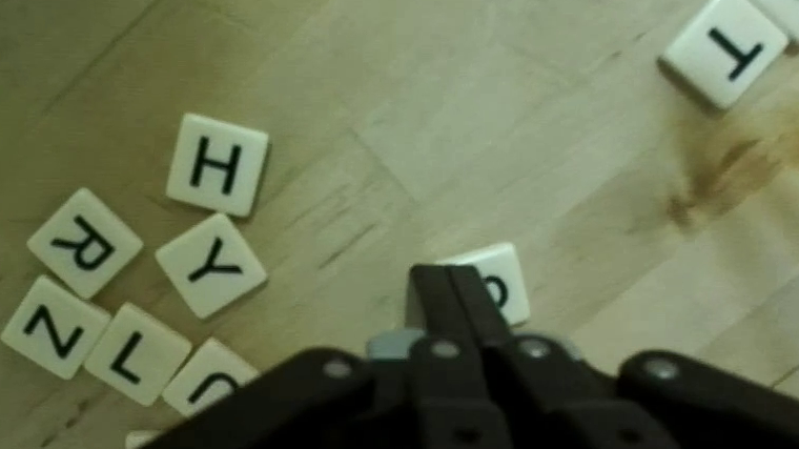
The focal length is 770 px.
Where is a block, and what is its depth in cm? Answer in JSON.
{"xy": [223, 148], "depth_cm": 16.4}
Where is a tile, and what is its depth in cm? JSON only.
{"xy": [87, 245], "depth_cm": 16.9}
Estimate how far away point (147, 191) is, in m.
0.17
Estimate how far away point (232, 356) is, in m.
0.18
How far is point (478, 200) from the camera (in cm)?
17.1
